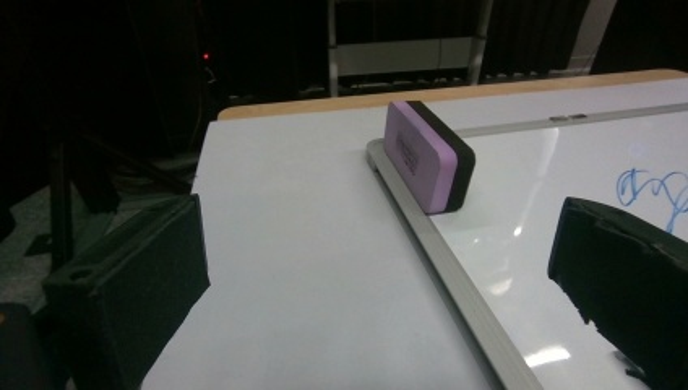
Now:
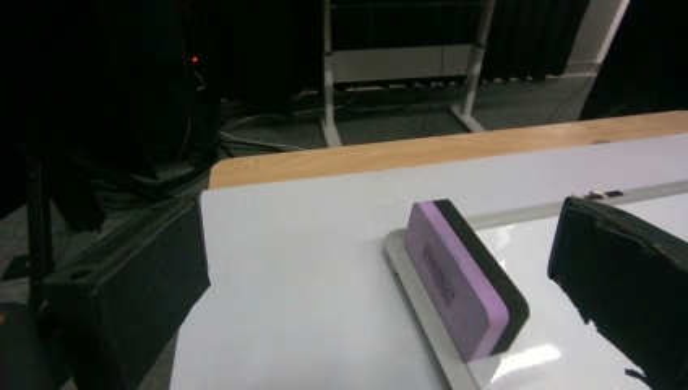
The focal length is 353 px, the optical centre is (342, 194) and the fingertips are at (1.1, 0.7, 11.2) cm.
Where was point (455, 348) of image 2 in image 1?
[418, 205]
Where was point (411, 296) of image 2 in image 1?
[389, 184]
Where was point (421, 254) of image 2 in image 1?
[394, 143]
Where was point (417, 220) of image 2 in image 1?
[392, 115]
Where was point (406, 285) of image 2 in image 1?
[385, 176]
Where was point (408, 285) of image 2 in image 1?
[386, 176]
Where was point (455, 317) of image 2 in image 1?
[418, 180]
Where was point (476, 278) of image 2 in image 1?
[433, 138]
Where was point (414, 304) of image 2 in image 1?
[392, 190]
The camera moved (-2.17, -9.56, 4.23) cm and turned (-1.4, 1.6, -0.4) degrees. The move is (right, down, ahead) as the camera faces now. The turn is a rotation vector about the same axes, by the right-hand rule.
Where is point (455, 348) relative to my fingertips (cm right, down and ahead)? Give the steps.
Match in image 1: (418, 205)
Lens distortion: small
Corrected for the turn = (418, 205) rotated by (1.4, -1.6, 0.4) degrees = (408, 197)
Shift in y = 197 − 348 = -151 px
Pixels from centre = 197 − 194 = 3 px
Depth = (focal length × move down − pixels from centre × move ahead) ÷ shift = (353 × (-9.56) − 3 × 4.23) ÷ (-151) = (-3374.68 − 12.69) ÷ (-151) = -3387.37 ÷ (-151) = 22.4 cm
Right of the camera = (x − centre x) × depth ÷ focal length = (455 − 342) × 22.4 ÷ 353 = 7.2 cm
Down from the camera = (y − centre y) × depth ÷ focal length = (348 − 194) × 22.4 ÷ 353 = 9.8 cm
From the fingertips = (right, down, depth) − fingertips = (7.2, 9.8, 22.4) − (1.1, 0.7, 11.2) = (6.1, 9.1, 11.2) cm
Is that point where the fingertips would close? no
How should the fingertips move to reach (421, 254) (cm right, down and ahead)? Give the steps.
Match in image 1: (394, 143)
Lens distortion: small
Corrected for the turn = (394, 143) rotated by (1.4, -1.6, 0.4) degrees = (385, 135)
Shift in y = 135 − 254 = -119 px
Pixels from centre = 135 − 194 = -59 px
Depth = (focal length × move down − pixels from centre × move ahead) ÷ shift = (353 × (-9.56) − (-59) × 4.23) ÷ (-119) = (-3374.68 − (-249.57)) ÷ (-119) = -3125.11 ÷ (-119) = 26.3 cm
Right of the camera = (x − centre x) × depth ÷ focal length = (421 − 342) × 26.3 ÷ 353 = 5.9 cm
Down from the camera = (y − centre y) × depth ÷ focal length = (254 − 194) × 26.3 ÷ 353 = 4.5 cm
From the fingertips = (right, down, depth) − fingertips = (5.9, 4.5, 26.3) − (1.1, 0.7, 11.2) = (4.8, 3.8, 15.1) cm
Is that point where the fingertips would close? no
